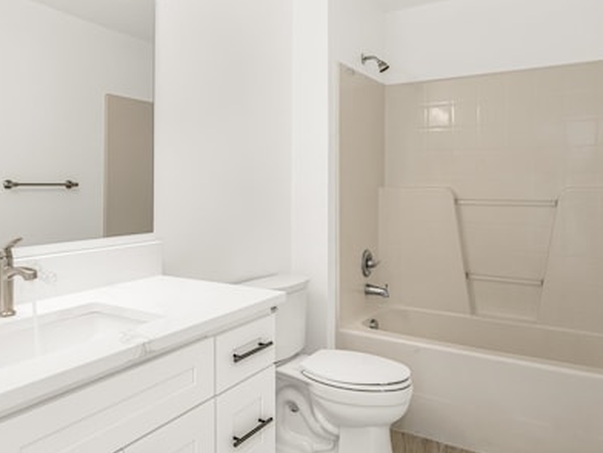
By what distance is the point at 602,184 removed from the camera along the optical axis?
2881mm

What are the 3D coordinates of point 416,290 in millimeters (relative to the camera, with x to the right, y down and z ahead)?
(713, 396, 3281)

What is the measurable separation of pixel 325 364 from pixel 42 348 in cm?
126

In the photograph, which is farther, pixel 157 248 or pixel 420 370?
pixel 420 370

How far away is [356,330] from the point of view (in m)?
2.73

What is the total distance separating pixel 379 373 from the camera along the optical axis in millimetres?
2098

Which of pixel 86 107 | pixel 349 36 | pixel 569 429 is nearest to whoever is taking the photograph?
pixel 86 107

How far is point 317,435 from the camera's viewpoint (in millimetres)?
2252

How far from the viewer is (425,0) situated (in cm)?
317

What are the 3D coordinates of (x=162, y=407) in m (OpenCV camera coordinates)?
(-0.30, 0.39, 1.08)

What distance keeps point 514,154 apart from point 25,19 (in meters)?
2.70

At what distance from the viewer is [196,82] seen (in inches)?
78.7

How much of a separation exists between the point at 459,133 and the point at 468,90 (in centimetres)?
27

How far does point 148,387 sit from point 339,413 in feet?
3.95

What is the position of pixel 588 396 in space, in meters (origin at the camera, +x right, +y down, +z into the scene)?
(1.18, 0.70, 2.25)

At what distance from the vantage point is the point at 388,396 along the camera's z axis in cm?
201

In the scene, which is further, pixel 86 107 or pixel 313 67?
pixel 313 67

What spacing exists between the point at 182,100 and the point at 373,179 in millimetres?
1606

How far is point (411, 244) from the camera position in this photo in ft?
10.8

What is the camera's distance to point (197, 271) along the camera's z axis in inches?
81.2

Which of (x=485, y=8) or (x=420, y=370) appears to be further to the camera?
(x=485, y=8)

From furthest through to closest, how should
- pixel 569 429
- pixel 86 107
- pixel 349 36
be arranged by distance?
pixel 349 36 → pixel 569 429 → pixel 86 107

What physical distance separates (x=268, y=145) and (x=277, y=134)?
4.5 inches
